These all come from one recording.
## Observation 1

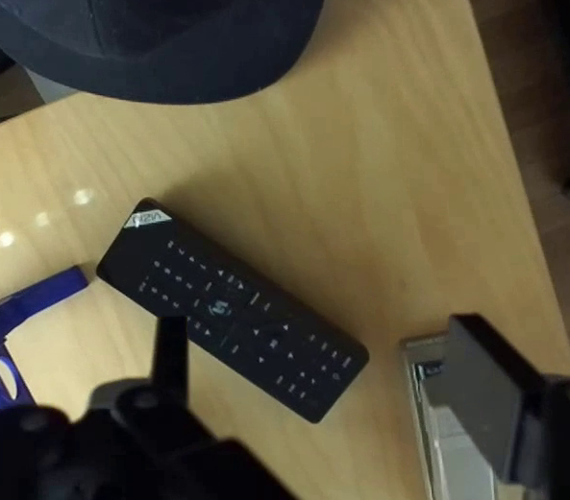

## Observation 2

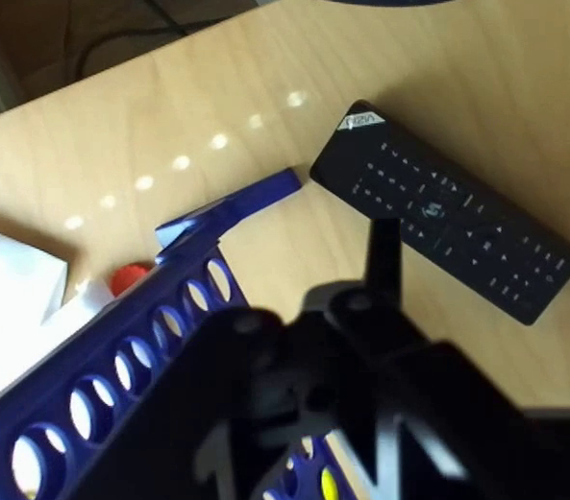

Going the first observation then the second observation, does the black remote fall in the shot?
No.

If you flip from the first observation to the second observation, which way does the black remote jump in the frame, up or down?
Up.

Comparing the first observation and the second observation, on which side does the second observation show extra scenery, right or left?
Left.

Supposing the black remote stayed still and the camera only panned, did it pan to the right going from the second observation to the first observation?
Yes.

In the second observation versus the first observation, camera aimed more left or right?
Left.

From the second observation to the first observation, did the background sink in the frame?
Yes.

